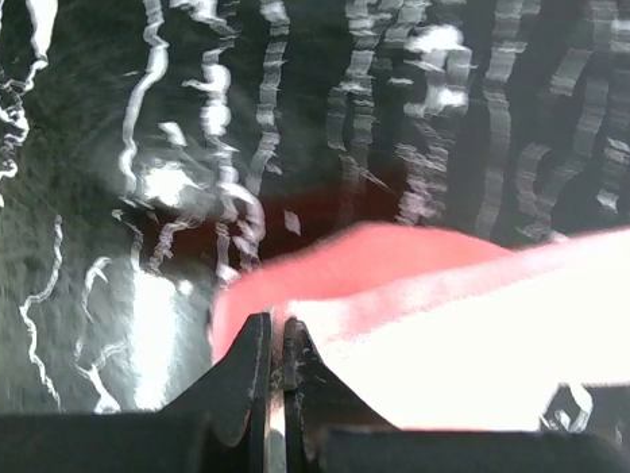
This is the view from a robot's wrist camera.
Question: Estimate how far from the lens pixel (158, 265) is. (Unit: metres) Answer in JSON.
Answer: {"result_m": 0.228}

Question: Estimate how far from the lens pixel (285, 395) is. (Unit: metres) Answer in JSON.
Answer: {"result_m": 0.088}

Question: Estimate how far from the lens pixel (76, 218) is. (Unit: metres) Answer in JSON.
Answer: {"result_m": 0.208}

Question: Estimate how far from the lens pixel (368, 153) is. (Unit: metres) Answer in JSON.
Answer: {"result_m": 0.263}

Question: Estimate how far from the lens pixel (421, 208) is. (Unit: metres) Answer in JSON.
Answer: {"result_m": 0.285}

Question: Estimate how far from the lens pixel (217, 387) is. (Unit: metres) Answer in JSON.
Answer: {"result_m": 0.090}

